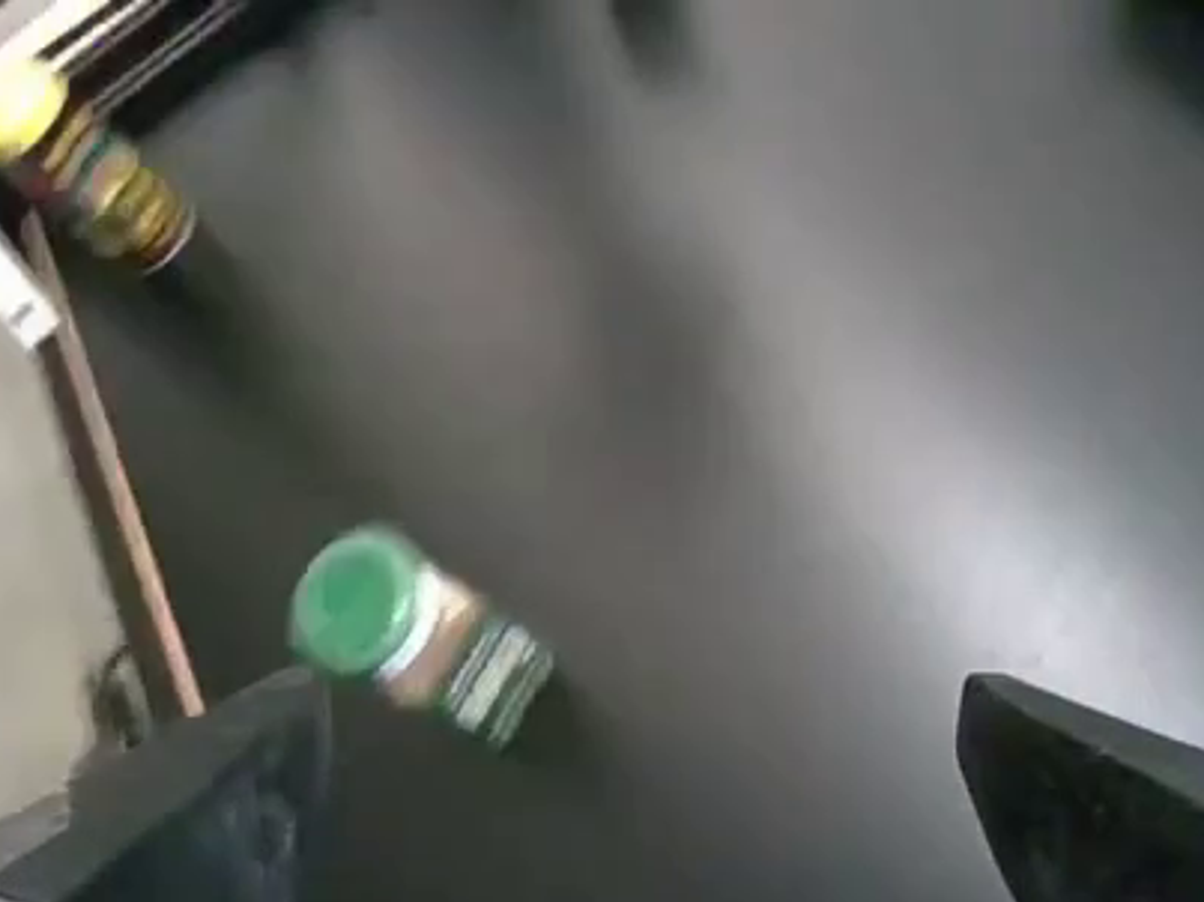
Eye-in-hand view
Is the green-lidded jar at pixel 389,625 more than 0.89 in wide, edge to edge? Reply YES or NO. YES
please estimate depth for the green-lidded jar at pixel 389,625 I'd estimate 28.7 cm.
